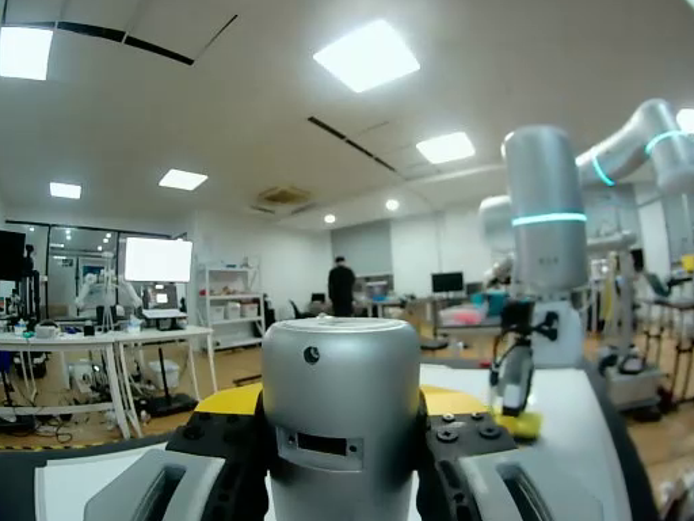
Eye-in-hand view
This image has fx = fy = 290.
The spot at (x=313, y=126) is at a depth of 2.70 m.
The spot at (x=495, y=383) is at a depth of 0.30 m.
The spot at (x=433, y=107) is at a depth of 2.41 m.
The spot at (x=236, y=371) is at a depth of 3.37 m.
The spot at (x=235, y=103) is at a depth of 2.16 m.
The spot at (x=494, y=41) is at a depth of 1.44 m.
